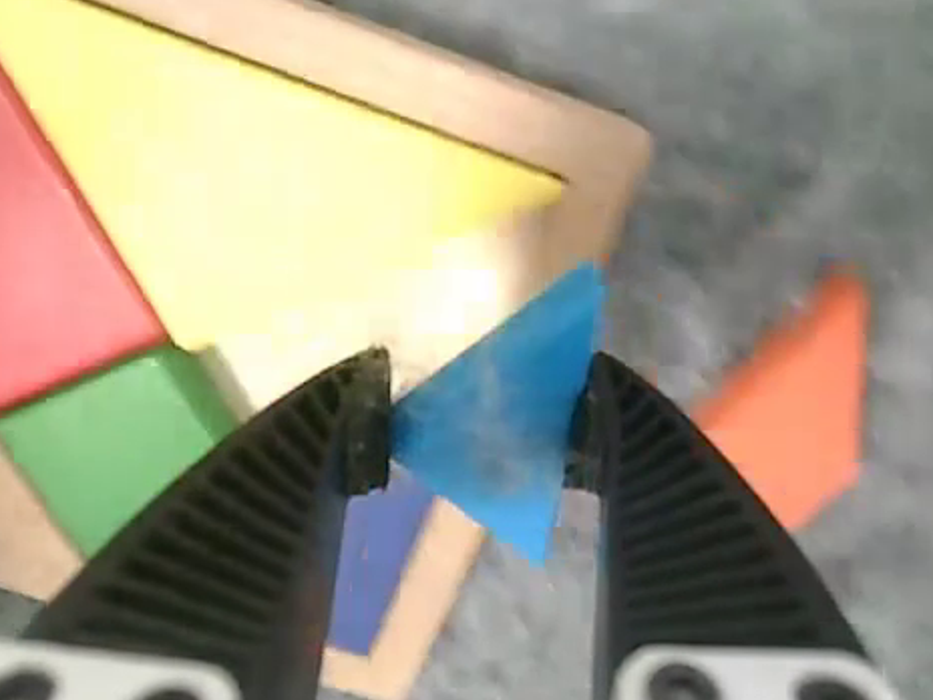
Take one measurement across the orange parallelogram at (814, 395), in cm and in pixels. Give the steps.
True size ≈ 2.4 cm
Edges: (762, 341), (861, 444)
Size in pixels = √((861 − 762)² + (444 − 341)²) = 143 px
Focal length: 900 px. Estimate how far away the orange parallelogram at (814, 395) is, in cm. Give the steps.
Distance = focal length × true size / size in pixels = 900 × 2.4 / 143 = 15.1 cm
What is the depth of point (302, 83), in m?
0.14
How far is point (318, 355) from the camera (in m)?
0.16
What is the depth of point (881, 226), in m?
0.15
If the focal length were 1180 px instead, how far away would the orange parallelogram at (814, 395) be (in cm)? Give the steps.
Distance = focal length × true size / size in pixels = 1180 × 2.4 / 143 = 19.8 cm
